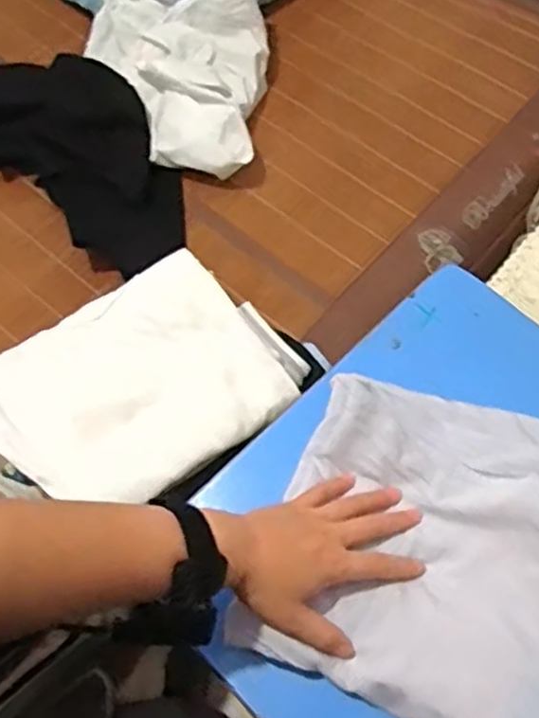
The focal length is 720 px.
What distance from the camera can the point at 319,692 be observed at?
21.15 inches

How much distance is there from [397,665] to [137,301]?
0.49m

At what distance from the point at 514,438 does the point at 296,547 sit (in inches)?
8.25

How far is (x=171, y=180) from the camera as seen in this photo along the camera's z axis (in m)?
1.18

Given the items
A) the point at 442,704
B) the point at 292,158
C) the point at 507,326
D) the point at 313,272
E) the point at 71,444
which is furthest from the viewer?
the point at 292,158

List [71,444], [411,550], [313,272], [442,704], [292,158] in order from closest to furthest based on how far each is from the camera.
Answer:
[442,704] < [411,550] < [71,444] < [313,272] < [292,158]

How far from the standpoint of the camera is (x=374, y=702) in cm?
50.8

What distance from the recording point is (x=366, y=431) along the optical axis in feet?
1.90

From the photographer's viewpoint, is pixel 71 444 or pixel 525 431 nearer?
pixel 525 431

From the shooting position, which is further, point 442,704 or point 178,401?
point 178,401

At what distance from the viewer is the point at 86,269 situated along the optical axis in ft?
3.68

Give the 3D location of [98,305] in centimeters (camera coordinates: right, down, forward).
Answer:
(-19.3, -6.1, 84.3)

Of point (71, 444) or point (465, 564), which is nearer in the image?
point (465, 564)

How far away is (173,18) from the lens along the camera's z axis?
1.20 meters

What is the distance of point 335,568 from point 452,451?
5.59 inches

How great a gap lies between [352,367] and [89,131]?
0.75 meters

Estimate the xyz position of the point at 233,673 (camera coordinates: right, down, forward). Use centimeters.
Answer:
(-2.5, 22.9, 53.7)

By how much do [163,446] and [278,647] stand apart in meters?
0.31

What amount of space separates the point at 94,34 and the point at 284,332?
662mm

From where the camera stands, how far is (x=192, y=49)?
3.905ft

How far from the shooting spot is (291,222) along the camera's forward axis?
1.16 m

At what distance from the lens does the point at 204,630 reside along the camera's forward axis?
1.609 feet

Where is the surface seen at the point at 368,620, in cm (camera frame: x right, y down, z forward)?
(7.3, 19.0, 52.6)
